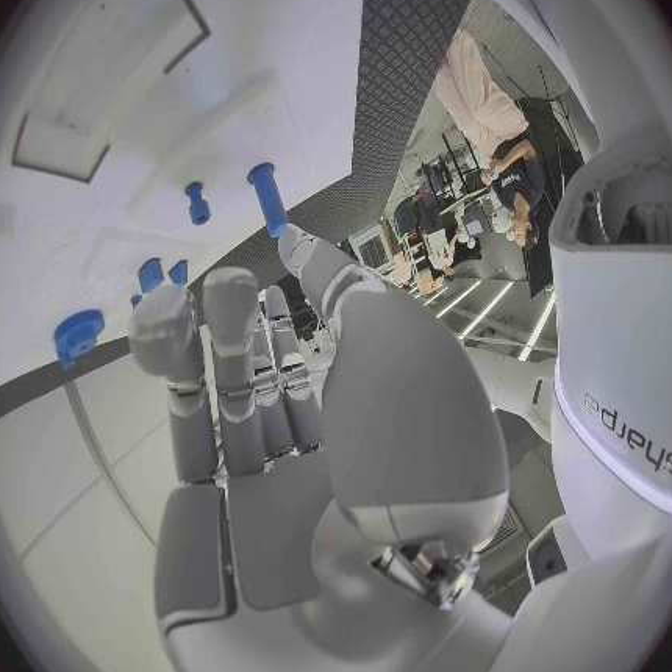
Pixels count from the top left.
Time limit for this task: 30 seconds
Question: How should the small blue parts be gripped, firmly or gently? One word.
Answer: Gently

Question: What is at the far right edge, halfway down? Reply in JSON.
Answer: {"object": "white robot part with sharpa lettering"}

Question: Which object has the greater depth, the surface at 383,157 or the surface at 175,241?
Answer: surface at 383,157

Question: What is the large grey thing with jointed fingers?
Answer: It is a robotic hand.

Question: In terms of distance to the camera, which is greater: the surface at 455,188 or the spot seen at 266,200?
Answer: surface at 455,188

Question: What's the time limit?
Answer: The time limit is 30 seconds.

